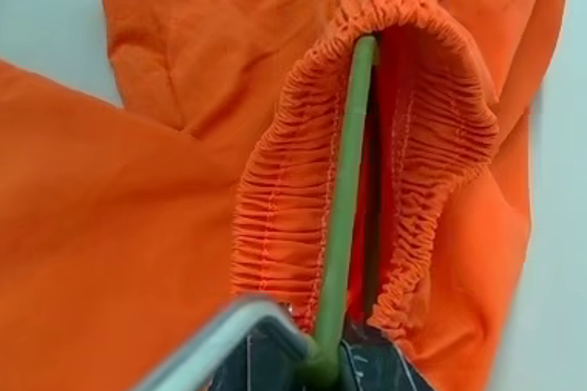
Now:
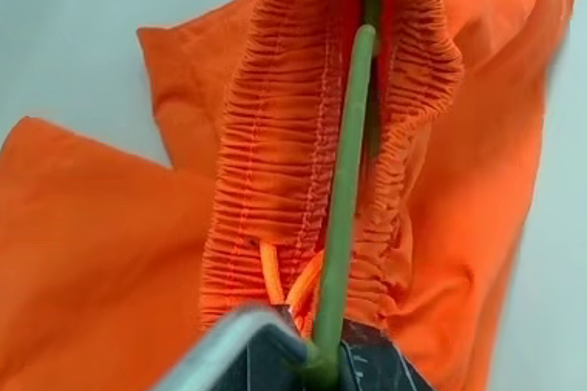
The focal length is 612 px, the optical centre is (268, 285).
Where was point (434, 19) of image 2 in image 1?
moved
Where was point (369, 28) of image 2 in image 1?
moved
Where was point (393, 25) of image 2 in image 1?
moved
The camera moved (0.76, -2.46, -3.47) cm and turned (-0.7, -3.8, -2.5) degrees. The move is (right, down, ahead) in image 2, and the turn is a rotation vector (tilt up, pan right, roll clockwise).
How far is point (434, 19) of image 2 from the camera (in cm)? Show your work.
In image 1: it moved, so can't triangulate
Depth by eye ≈ 11.5 cm
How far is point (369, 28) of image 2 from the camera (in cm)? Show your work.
In image 1: it moved, so can't triangulate
Depth by eye ≈ 11.4 cm
